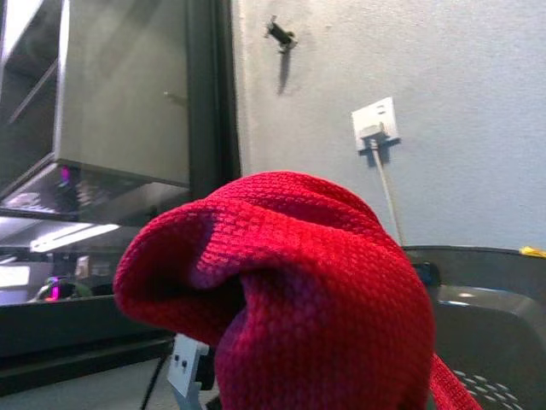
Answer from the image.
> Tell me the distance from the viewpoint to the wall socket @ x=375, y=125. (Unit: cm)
It's about 64.7 cm away.
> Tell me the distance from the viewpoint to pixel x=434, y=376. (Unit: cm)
It's about 11.6 cm away.
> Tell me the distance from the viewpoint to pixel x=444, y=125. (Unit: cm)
It's about 57.1 cm away.
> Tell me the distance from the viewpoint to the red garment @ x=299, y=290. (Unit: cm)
It's about 6.1 cm away.
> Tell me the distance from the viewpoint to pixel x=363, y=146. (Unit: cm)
It's about 66.2 cm away.
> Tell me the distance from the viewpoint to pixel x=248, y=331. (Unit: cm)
It's about 6.4 cm away.
